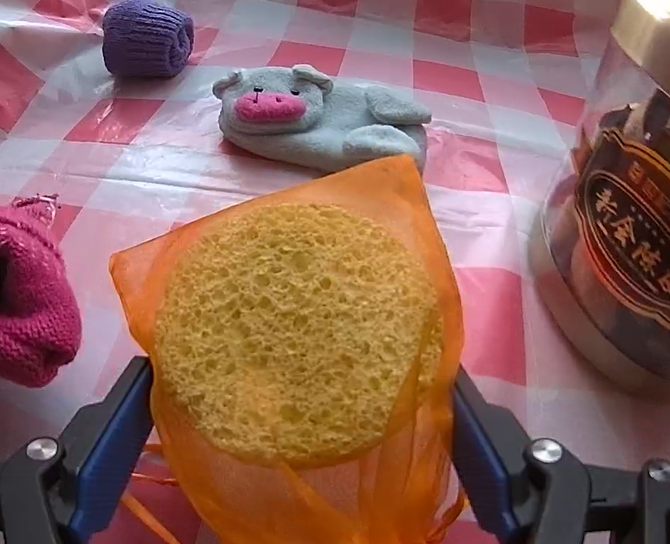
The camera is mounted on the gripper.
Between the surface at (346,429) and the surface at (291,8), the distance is 38.2 centimeters.
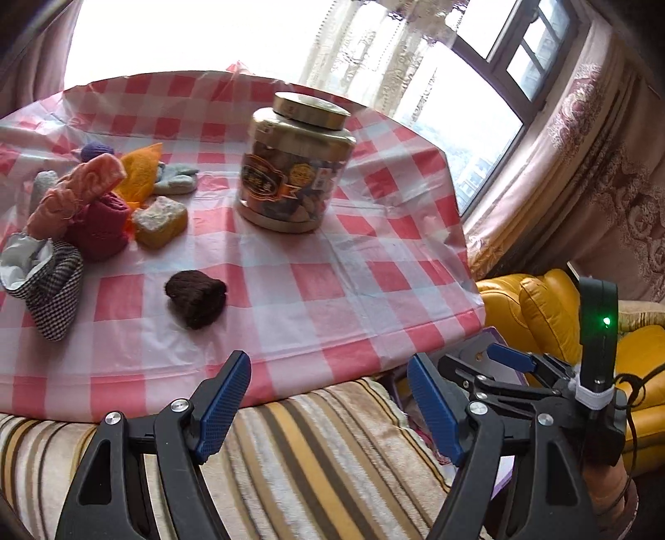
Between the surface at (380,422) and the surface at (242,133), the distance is 60.6 centimeters.
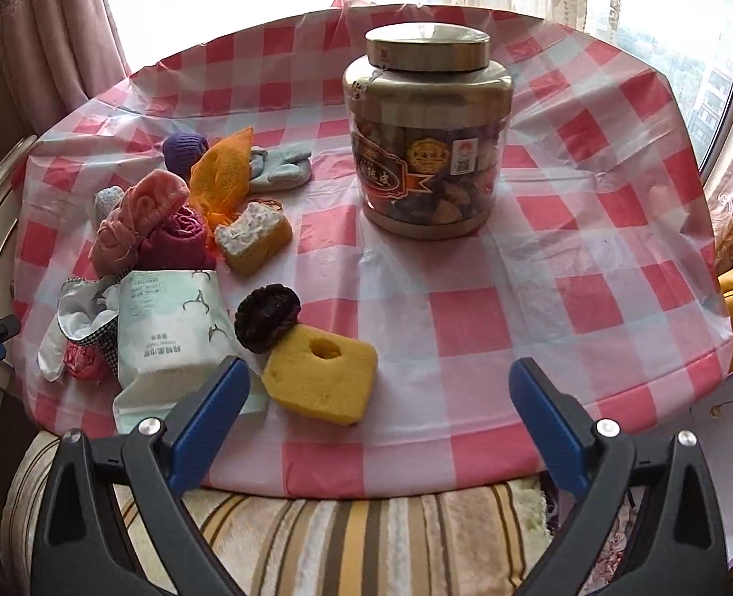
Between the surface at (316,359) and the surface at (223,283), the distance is 14.1 centimeters.
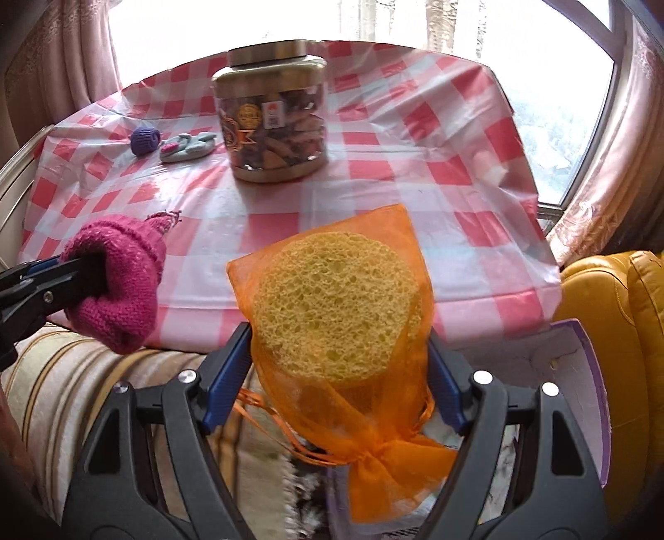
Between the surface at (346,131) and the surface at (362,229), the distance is 34.1 centimeters.
